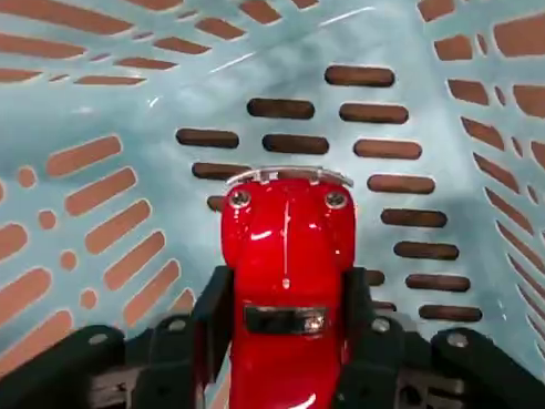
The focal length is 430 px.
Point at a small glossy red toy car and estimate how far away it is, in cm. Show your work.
Location: (287, 217)
Opposite edges: (235, 288), (341, 288)
Span in the image = 341 - 235 = 106 px
True span ≈ 3.2 cm
Distance from the camera = focal length * true span / span in the image = 430 * 3.2 / 106 = 13.0 cm
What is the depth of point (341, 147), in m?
0.244
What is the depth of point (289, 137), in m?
0.245
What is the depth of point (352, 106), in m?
0.238
